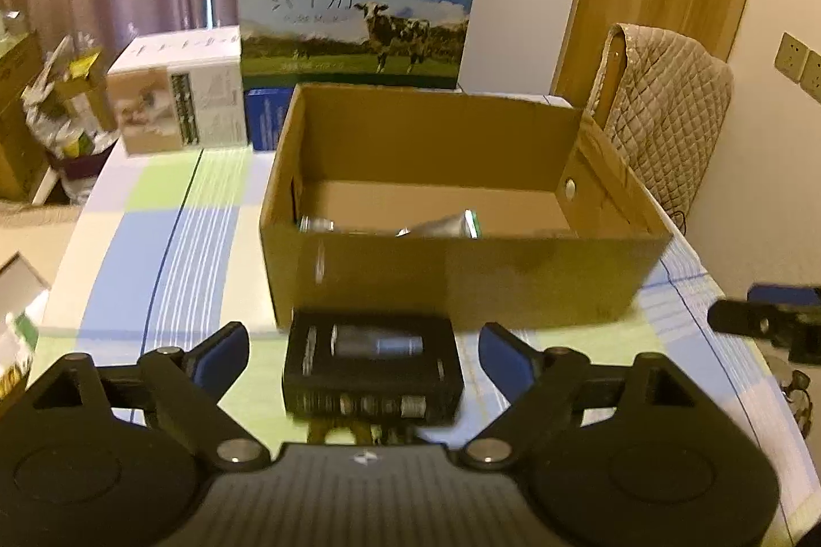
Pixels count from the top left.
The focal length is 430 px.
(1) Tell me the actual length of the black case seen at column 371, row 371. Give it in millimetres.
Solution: 126 mm
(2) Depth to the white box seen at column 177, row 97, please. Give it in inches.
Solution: 19.2 in
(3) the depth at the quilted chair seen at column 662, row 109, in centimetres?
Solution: 70.6 cm
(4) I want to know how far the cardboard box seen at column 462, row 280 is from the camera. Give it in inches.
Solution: 12.4 in
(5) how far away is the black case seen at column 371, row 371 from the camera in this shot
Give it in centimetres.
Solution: 28.5 cm
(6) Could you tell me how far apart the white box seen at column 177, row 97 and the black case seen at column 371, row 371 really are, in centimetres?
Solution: 41.4 cm
